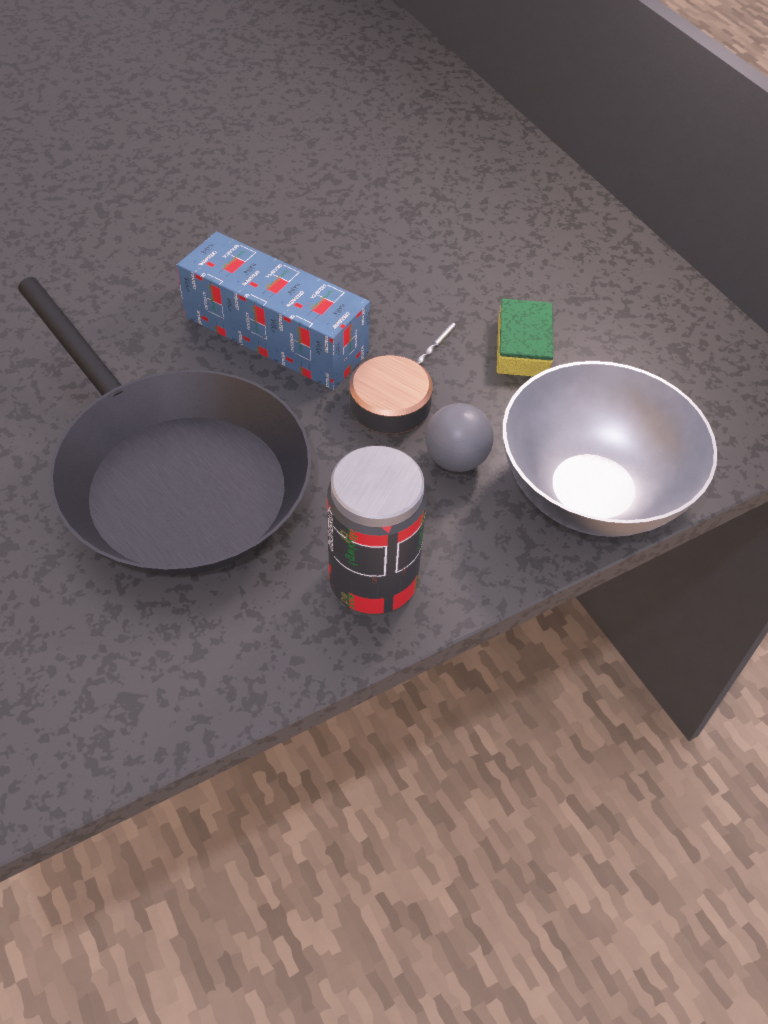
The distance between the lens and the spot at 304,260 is 117.8 cm.
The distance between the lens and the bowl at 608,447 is 100.7 cm.
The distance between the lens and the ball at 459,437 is 94.1 cm.
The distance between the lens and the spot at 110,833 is 151.1 cm.
